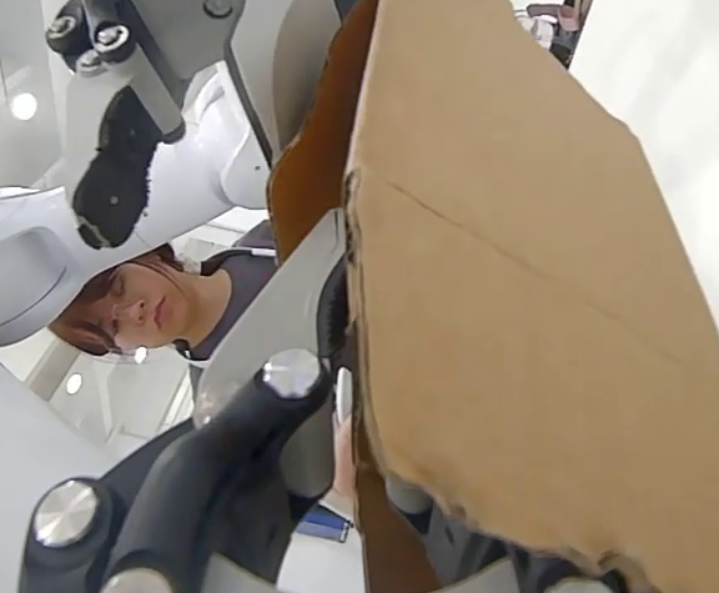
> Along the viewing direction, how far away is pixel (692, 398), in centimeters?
Estimated at 9.6 cm.
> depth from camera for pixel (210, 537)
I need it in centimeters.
Looks like 7.1 cm.
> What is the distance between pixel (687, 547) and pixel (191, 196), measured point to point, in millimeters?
That's roughly 507 mm.
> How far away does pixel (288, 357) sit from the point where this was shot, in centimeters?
8.7 cm, roughly.
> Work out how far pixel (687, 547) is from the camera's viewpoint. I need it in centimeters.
The depth is 7.7 cm.
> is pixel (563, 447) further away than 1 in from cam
yes
